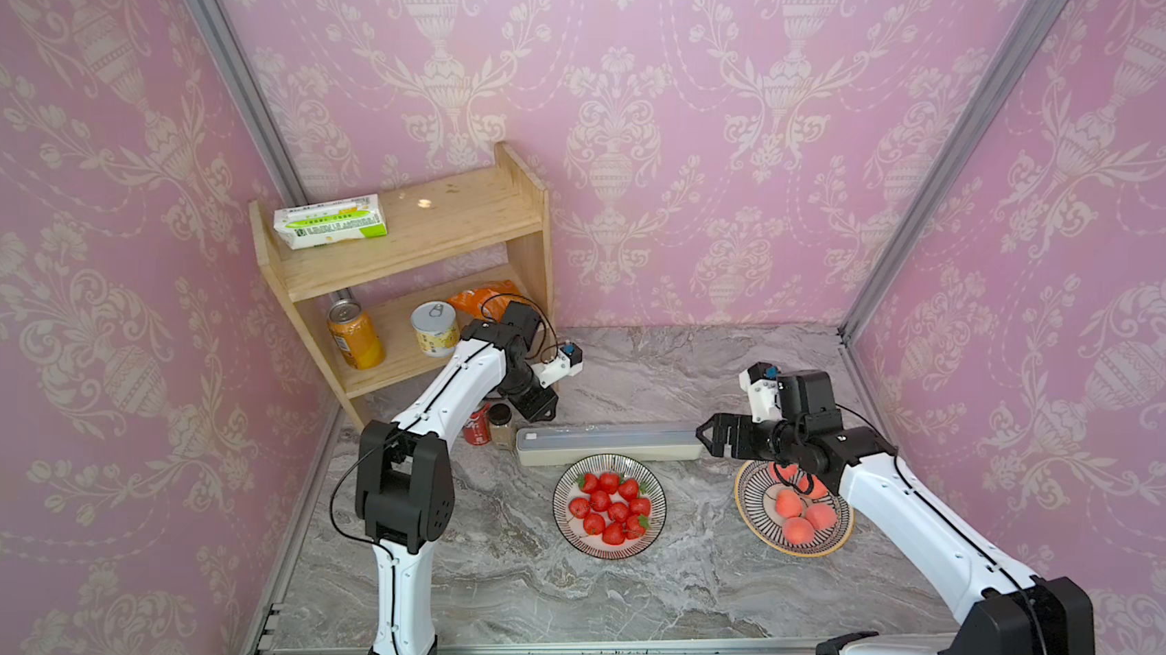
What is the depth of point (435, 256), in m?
0.74
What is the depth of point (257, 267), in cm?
64.3
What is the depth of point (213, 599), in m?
0.79
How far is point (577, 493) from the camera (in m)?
0.94
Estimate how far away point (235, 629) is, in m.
0.83
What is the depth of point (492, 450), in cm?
102.2
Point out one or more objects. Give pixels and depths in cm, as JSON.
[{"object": "orange drink can", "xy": [354, 332], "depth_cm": 80.1}, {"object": "white yellow tin can", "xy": [434, 324], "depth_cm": 86.4}, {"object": "wooden two-tier shelf", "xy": [386, 289], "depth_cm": 117.0}]
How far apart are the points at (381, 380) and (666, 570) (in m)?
0.58
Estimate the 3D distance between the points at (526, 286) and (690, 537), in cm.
56.1
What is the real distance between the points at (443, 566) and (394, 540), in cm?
33.5
